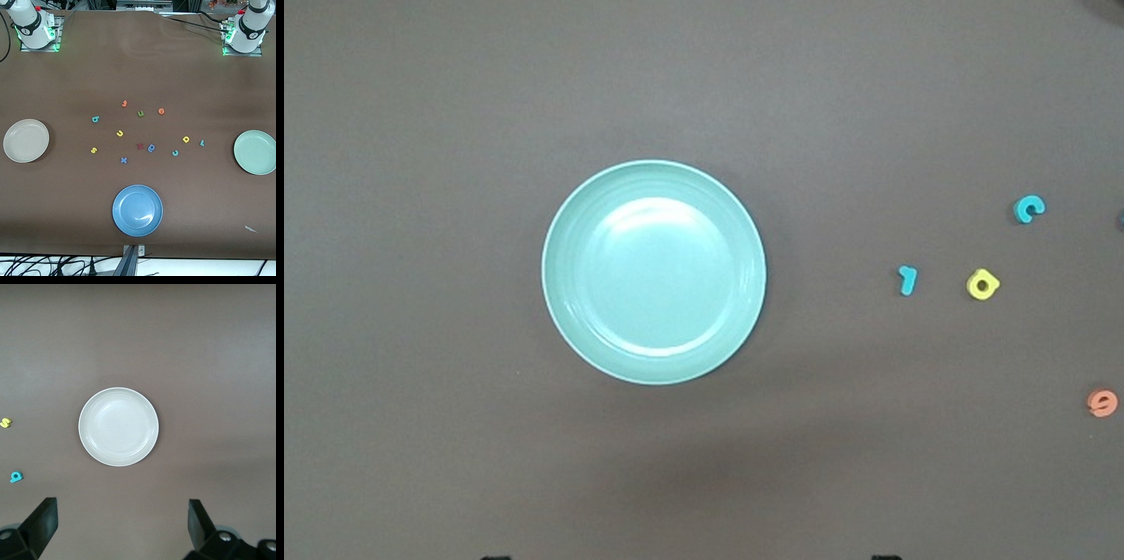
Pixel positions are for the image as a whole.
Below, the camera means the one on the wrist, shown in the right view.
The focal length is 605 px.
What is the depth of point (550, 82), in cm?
52.7
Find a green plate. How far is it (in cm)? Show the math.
Location: (655, 273)
Edges: (540, 273), (764, 273)
Size in the image = 764 - 540 = 224 px
Physical size ≈ 19.8 cm
Distance from the camera = focal length * physical size / size in the image = 605 * 19.8 / 224 = 53.5 cm
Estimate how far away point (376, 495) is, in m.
0.59
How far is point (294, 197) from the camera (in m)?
0.54
